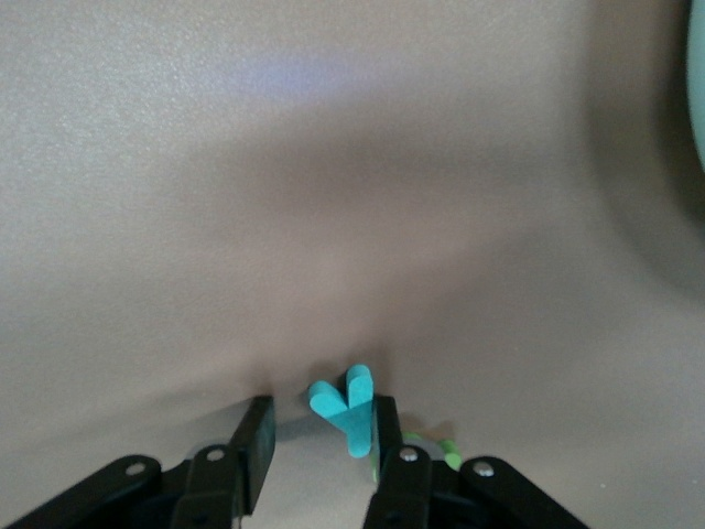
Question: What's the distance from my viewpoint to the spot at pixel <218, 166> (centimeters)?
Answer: Around 13.0 cm.

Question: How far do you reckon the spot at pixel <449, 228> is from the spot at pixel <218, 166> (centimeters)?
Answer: Around 7.7 cm.

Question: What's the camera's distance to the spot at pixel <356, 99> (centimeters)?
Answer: Around 12.9 cm.

